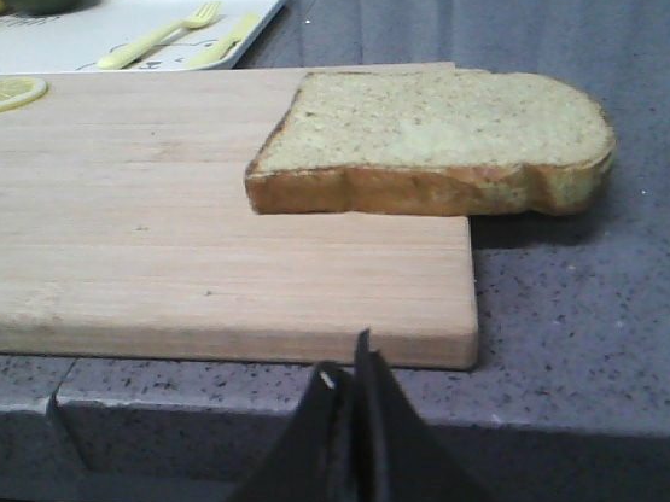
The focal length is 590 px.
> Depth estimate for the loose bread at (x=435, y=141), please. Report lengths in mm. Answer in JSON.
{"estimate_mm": 240}
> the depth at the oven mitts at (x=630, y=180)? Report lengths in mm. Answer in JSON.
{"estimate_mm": null}
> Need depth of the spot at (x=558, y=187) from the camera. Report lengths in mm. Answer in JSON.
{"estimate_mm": 217}
